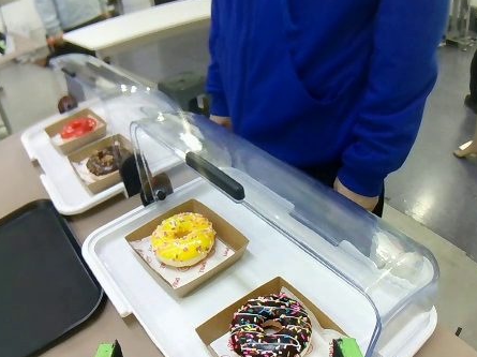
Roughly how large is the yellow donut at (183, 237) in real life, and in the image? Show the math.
Actual span: about 9.1 cm
Edges: (155, 254), (211, 226)
Span in pixels = sqrt((211 - 155)^2 + (254 - 226)^2) = 63 px
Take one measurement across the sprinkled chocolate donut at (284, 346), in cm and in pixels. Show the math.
Actual span: about 9.2 cm
Edges: (230, 330), (311, 330)
Span in pixels = 311 - 230 = 81 px
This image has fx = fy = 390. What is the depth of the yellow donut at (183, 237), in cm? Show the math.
Depth = focal length * actual span / span in pixels = 390 * 9.1 / 63 = 56.3 cm
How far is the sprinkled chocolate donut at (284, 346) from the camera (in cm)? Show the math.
Depth = focal length * actual span / span in pixels = 390 * 9.2 / 81 = 44.3 cm
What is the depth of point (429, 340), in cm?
44.4
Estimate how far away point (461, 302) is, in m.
1.443
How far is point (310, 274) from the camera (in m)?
0.529
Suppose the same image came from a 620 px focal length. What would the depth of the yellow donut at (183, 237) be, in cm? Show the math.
Depth = focal length * actual span / span in pixels = 620 * 9.1 / 63 = 89.6 cm
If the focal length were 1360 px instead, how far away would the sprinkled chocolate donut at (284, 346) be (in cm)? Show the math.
Depth = focal length * actual span / span in pixels = 1360 * 9.2 / 81 = 154.5 cm
